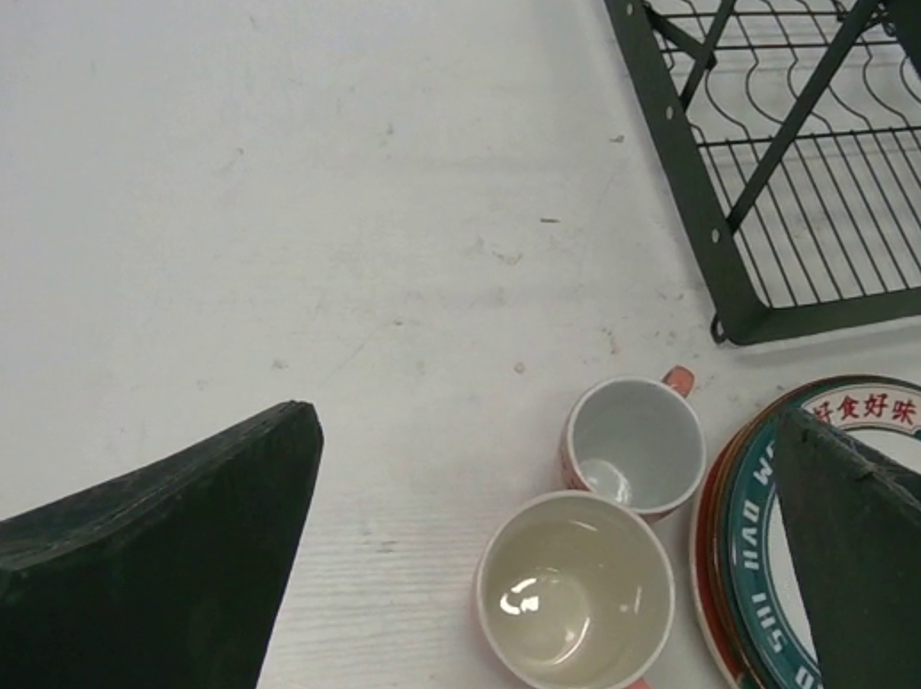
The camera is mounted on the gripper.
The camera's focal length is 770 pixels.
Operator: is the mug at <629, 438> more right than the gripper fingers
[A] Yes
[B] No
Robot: A
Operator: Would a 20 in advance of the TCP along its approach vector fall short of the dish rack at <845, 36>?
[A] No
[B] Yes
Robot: A
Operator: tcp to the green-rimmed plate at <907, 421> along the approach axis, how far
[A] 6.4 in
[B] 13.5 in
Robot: A
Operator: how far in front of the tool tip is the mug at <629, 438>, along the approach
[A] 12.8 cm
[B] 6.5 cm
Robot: A
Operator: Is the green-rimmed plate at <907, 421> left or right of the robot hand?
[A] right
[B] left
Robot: A
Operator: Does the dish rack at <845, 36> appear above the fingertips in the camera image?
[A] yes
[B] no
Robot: A
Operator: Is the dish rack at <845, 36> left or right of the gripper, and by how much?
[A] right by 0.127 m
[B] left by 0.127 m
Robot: A
